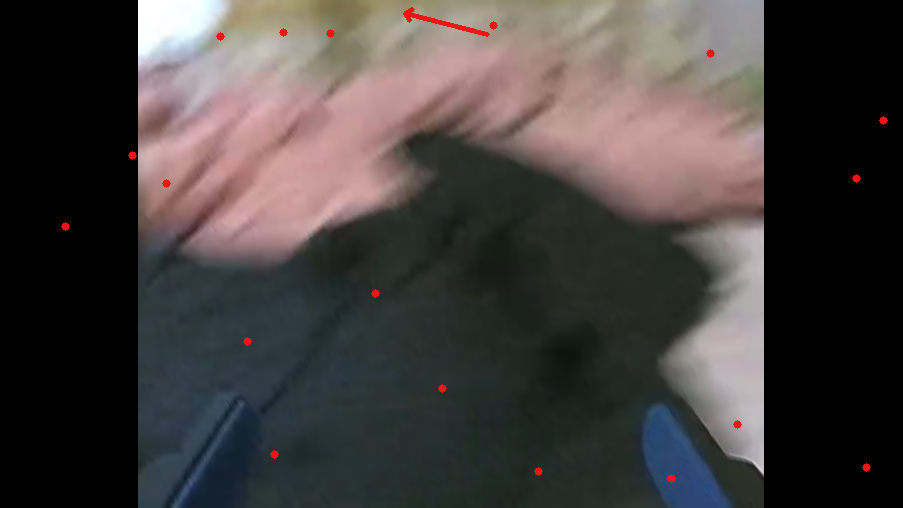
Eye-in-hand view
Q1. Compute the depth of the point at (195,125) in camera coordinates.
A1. 32.5 inches

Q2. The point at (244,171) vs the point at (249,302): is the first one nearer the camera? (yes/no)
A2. no

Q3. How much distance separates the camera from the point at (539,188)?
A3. 21.4 inches

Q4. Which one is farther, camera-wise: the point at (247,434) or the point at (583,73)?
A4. the point at (583,73)

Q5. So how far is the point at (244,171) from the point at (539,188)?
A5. 19.2 inches

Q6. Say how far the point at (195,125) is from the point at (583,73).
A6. 24.6 inches

